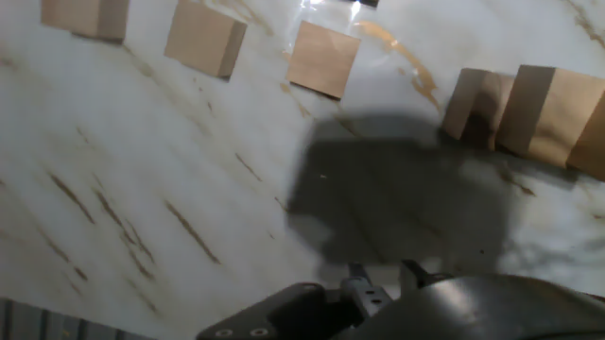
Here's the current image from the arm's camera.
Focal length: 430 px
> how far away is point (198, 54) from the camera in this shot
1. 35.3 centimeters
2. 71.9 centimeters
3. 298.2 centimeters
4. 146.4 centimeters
1. 35.3 centimeters
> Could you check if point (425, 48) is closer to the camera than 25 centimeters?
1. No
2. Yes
1. No
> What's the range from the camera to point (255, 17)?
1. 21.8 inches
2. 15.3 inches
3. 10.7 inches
2. 15.3 inches
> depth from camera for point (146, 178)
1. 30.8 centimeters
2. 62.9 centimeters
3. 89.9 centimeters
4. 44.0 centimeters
4. 44.0 centimeters
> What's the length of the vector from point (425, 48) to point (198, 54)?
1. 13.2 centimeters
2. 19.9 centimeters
2. 19.9 centimeters
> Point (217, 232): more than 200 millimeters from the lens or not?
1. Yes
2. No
1. Yes
